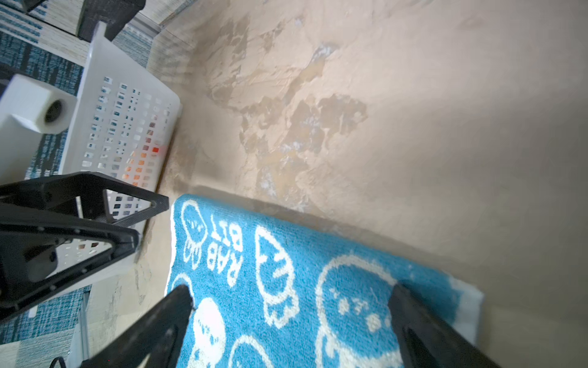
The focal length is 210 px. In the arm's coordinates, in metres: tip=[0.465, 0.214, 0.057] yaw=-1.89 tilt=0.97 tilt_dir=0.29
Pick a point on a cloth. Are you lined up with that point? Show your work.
Cloth: at (291, 289)
Where the gripper would land if it went straight down: (323, 288)
Offset right in the picture: about -0.024 m
Offset up in the picture: about -0.003 m
Picture right, in the arm's axes = (cos(yaw), sin(yaw)) = (cos(-1.89), sin(-1.89)) = (-0.314, -0.949)
Picture up, in the arm's axes = (-sin(yaw), cos(yaw)) = (0.949, -0.314)
Move = offset right * picture right + offset up * picture up = -0.024 * (-0.314, -0.949) + (-0.003) * (0.949, -0.314) = (0.005, 0.024) m
Target = tip + move = (0.465, 0.214) + (0.005, 0.024) = (0.470, 0.238) m
Distance to move = sqrt(0.005^2 + 0.024^2) = 0.025 m
Lined up (within 0.02 m)? 0.025 >= 0.02, so no
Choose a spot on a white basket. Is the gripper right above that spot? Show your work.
White basket: at (127, 110)
Where the gripper would land if it went straight down: (323, 288)
Offset right in the picture: about -0.232 m
Offset up in the picture: about 0.174 m
Picture right, in the arm's axes = (cos(yaw), sin(yaw)) = (cos(-1.89), sin(-1.89)) = (-0.314, -0.949)
Picture up, in the arm's axes = (-sin(yaw), cos(yaw)) = (0.949, -0.314)
Move = offset right * picture right + offset up * picture up = -0.232 * (-0.314, -0.949) + 0.174 * (0.949, -0.314) = (0.238, 0.166) m
Target = tip + move = (0.465, 0.214) + (0.238, 0.166) = (0.703, 0.380) m
Distance to move = sqrt(0.238^2 + 0.166^2) = 0.290 m
Lined up (within 0.02 m)? 0.290 >= 0.02, so no
